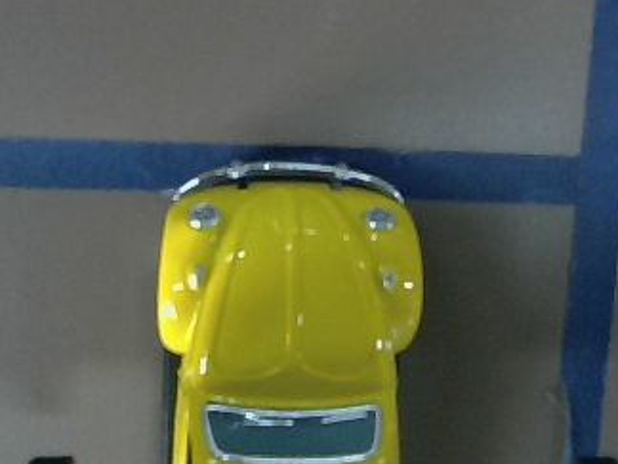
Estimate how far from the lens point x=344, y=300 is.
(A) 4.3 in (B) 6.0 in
(B)
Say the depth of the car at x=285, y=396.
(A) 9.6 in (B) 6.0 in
(B)
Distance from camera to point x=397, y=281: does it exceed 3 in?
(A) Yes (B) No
(A)
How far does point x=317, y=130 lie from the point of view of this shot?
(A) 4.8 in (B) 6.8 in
(B)
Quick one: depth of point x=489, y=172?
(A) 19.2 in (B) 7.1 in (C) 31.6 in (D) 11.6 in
(B)
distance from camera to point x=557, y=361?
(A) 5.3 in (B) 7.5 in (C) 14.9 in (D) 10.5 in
(B)
